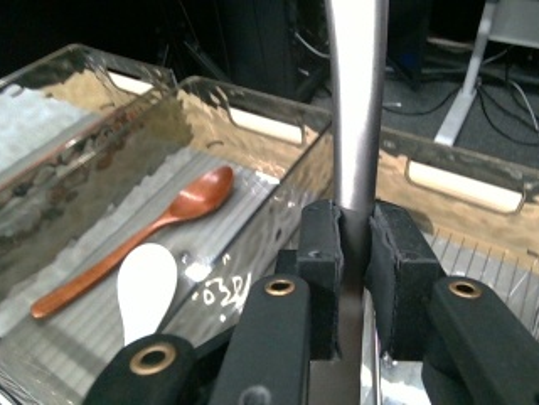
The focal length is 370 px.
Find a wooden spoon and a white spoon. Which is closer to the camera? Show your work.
Wooden spoon: pixel (199, 198), depth ≈ 31.3 cm
White spoon: pixel (147, 270), depth ≈ 26.6 cm
Compare the depths: 26.6 < 31.3
Closer to the camera: white spoon
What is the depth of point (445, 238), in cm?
29.0
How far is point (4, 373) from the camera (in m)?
0.241
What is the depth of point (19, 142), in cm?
38.7
